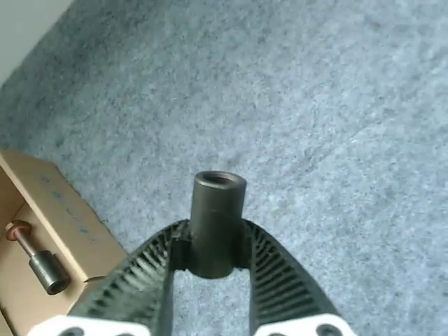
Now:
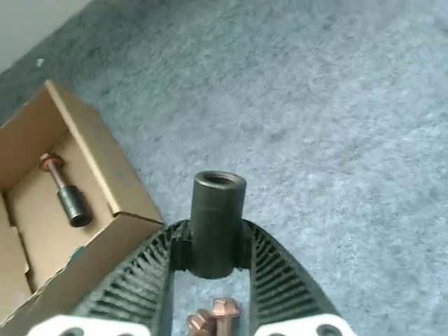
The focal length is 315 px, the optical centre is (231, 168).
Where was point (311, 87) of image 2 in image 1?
[256, 104]
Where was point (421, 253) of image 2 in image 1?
[389, 254]
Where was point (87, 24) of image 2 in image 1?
[29, 75]
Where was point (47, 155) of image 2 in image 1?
[12, 223]
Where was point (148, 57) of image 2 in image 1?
[95, 100]
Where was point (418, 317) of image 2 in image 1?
[398, 319]
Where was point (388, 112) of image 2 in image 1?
[332, 117]
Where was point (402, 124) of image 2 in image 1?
[348, 127]
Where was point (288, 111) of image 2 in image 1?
[239, 133]
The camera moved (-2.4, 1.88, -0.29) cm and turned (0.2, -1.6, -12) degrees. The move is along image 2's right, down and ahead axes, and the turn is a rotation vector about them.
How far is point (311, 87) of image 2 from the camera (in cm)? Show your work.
Match in image 1: (256, 104)
Lens distortion: small
Without the rotation = (256, 104) rotated by (-0.2, 1.6, 12) degrees = (277, 112)
Shift in x = 277 - 311 = -34 px
Pixels from centre = 277 - 231 = 46 px
Depth = (focal length * move right - pixels from centre * move ahead) / shift = (315 * (-2.4) - 46 * (-0.29)) / (-34) = (-756 - (-13.34)) / (-34) = -742.66 / (-34) = 21.8 cm
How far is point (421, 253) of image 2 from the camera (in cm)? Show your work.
Match in image 1: (389, 254)
Lens distortion: small
Without the rotation = (389, 254) rotated by (-0.2, 1.6, 12) degrees = (378, 289)
Shift in x = 378 - 421 = -43 px
Pixels from centre = 378 - 231 = 147 px
Depth = (focal length * move right - pixels from centre * move ahead) / shift = (315 * (-2.4) - 147 * (-0.29)) / (-43) = (-756 - (-42.63)) / (-43) = -713.37 / (-43) = 16.6 cm
